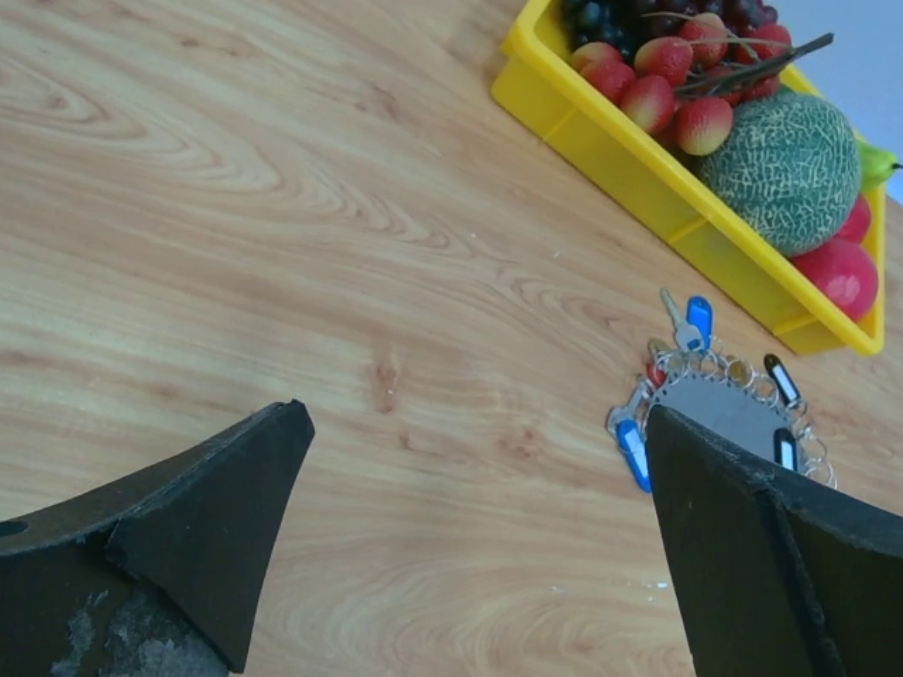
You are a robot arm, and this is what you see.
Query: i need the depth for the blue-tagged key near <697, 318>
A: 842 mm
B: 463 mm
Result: B
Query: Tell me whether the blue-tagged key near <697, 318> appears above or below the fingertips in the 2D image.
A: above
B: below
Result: A
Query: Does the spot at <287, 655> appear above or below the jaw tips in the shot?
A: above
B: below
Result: B
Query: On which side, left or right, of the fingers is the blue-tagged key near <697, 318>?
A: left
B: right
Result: B
